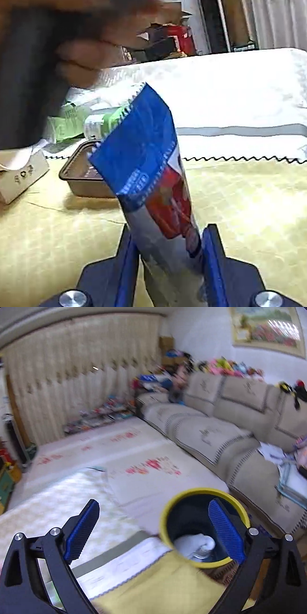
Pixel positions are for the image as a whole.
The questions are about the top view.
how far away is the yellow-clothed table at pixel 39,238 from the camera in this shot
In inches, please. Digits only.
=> 11.7
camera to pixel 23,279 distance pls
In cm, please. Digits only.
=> 25.3
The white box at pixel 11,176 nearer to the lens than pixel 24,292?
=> No
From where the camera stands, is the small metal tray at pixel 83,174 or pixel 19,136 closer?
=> pixel 19,136
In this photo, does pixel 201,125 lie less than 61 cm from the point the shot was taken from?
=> Yes
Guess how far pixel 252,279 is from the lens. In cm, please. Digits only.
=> 8.9
